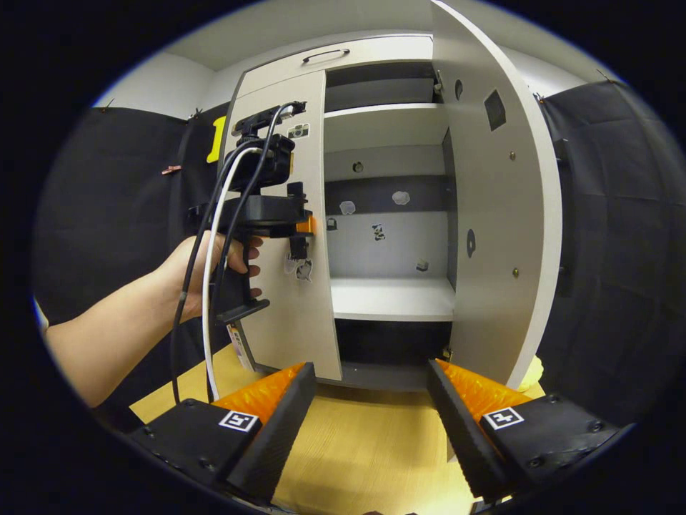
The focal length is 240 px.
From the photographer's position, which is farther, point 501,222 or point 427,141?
point 427,141

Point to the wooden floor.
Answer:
(354, 451)

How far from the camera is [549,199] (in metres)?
0.086

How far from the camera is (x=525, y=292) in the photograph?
11.3 centimetres

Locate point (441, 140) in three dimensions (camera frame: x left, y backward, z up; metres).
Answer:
(-0.238, -0.466, 0.338)

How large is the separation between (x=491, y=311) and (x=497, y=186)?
130 millimetres

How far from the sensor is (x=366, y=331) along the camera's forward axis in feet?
2.143

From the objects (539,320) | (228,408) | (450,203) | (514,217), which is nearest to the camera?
(228,408)

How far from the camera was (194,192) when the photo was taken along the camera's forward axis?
837mm

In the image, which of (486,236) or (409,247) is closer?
(486,236)

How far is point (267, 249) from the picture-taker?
374mm

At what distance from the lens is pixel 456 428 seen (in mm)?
66

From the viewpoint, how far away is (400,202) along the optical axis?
55.9cm

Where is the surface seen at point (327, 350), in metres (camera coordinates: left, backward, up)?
(0.032, -0.388, -0.193)

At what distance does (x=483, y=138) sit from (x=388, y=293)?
0.386m

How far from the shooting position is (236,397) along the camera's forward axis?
9.0 centimetres

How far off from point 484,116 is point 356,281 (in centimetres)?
49.8

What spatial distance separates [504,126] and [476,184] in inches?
4.13
